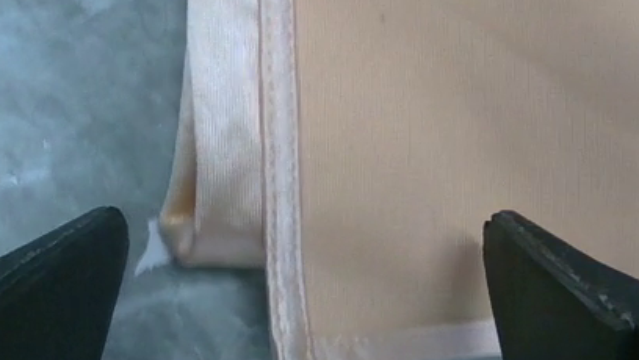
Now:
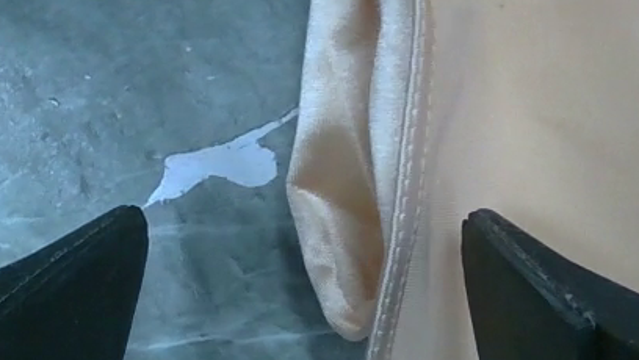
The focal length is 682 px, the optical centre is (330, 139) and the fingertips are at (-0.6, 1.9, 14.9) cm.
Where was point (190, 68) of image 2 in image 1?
[162, 119]
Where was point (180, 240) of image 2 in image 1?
[177, 306]
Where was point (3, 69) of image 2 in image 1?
out of view
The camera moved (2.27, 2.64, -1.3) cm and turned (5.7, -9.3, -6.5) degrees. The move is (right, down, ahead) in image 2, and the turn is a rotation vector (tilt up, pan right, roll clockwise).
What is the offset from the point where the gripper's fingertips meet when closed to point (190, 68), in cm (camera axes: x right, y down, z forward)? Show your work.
Same point in image 1: (162, 119)
Lens distortion: small
With the camera's turn undone = (162, 119) rotated by (-5.7, 9.3, 6.5) degrees = (275, 174)
Parallax in y = 174 - 68 = 106 px
Pixels from centre = 174 - 139 = 35 px
Depth = (focal length * move down - pixels from centre * move ahead) / parallax = (682 * 2.64 - 35 * (-1.3)) / 106 = (1800.48 - (-45.5)) / 106 = 1845.98 / 106 = 17.4 cm
Right of the camera = (x - centre x) * depth / focal length = (190 - 330) * 17.4 / 682 = -3.6 cm
Down from the camera = (y - centre y) * depth / focal length = (68 - 139) * 17.4 / 682 = -1.8 cm
Offset = (right, down, depth) - fingertips = (-3.6, -1.8, 17.4) - (-0.6, 1.9, 14.9) = (-3.0, -3.7, 2.5) cm
Between the fingers? no
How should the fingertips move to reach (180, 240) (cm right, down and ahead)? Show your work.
Same point in image 1: (177, 306)
Lens distortion: small
With the camera's turn undone = (177, 306) rotated by (-5.7, 9.3, 6.5) degrees = (266, 362)
Parallax in y = 362 - 240 = 122 px
Pixels from centre = 362 - 139 = 223 px
Depth = (focal length * move down - pixels from centre * move ahead) / parallax = (682 * 2.64 - 223 * (-1.3)) / 122 = (1800.48 - (-289.9)) / 122 = 2090.38 / 122 = 17.1 cm
Right of the camera = (x - centre x) * depth / focal length = (180 - 330) * 17.1 / 682 = -3.8 cm
Down from the camera = (y - centre y) * depth / focal length = (240 - 139) * 17.1 / 682 = 2.5 cm
Offset = (right, down, depth) - fingertips = (-3.8, 2.5, 17.1) - (-0.6, 1.9, 14.9) = (-3.2, 0.6, 2.2) cm
Between the fingers? no
